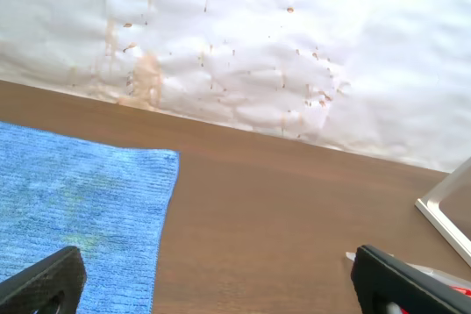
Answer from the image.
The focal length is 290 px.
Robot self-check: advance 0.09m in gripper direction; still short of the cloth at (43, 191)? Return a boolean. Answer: True
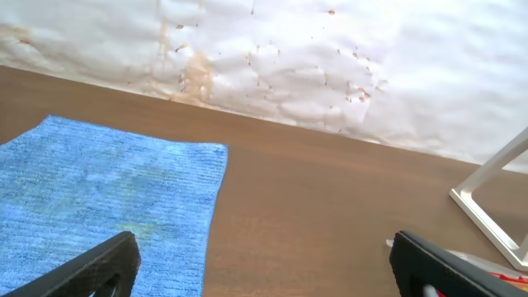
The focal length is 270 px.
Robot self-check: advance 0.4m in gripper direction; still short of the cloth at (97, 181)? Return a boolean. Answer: False
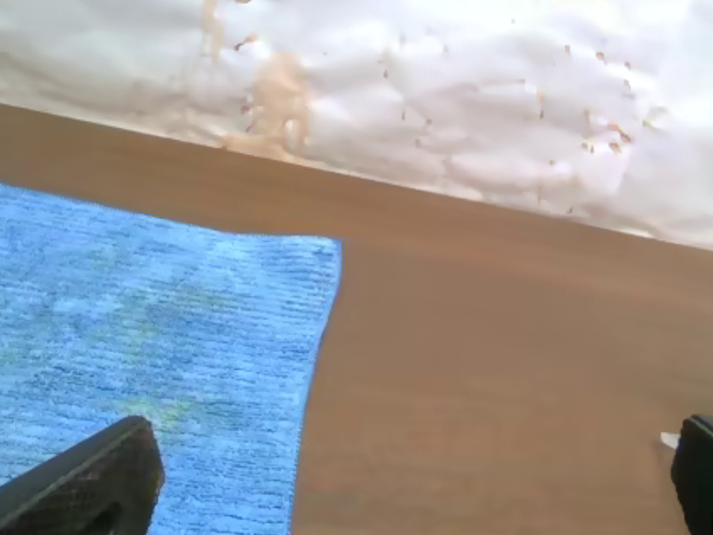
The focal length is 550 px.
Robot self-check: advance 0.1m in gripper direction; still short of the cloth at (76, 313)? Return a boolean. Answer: True
